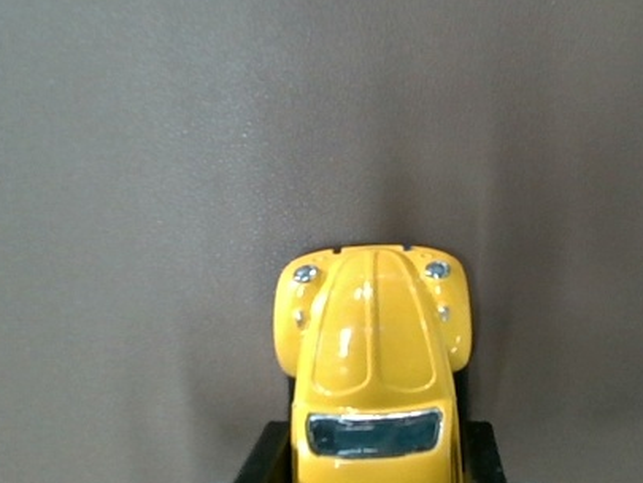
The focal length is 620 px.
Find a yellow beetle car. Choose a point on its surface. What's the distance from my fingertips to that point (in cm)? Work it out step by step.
Where the fingertips would meet: at (377, 454), depth ≈ 16.4 cm
Yellow beetle car: at (370, 318), depth ≈ 13.8 cm
Forward = object depth - fingertip depth = 13.8 - 16.4 = -2.6 cm
Right of the fingertips ≈ 0.0 cm
Down from the fingertips ≈ -4.1 cm
Straight-line distance = sqrt(forward^2 + right^2 + down^2) = sqrt((-2.6)^2 + 0.0^2 + (-4.1)^2) = 4.9 cm
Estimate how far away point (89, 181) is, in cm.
15.7
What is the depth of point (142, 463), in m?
0.16
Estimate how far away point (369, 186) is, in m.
0.16
